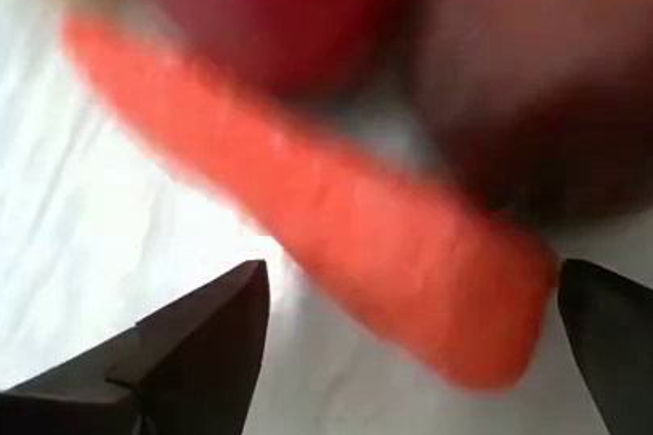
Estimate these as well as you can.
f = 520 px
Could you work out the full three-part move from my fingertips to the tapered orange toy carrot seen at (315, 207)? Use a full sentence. For the tool tip to get to the tapered orange toy carrot seen at (315, 207), move it 2.1 cm left, 1.6 cm up and 0.5 cm forward.
